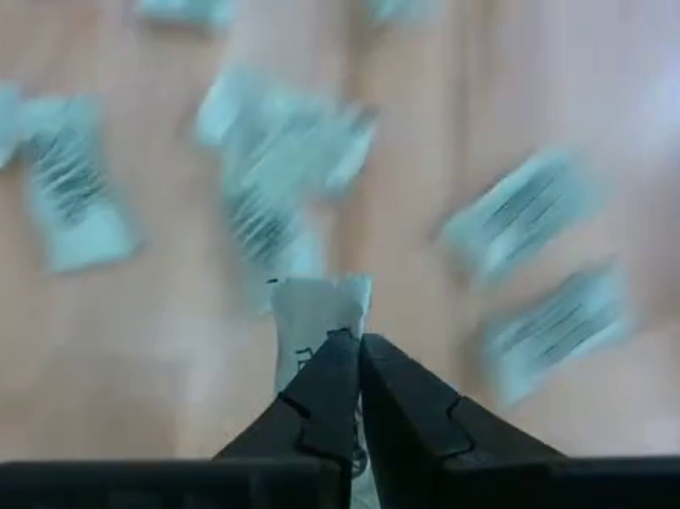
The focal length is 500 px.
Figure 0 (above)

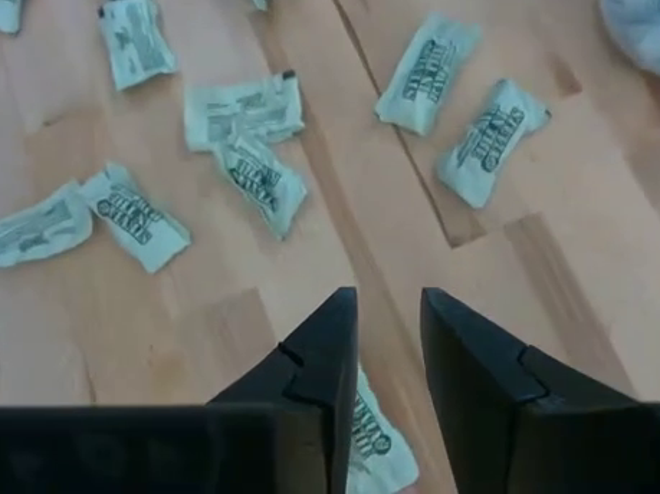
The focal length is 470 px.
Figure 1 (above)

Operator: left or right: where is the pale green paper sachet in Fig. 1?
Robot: Left
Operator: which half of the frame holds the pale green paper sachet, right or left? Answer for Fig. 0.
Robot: Right
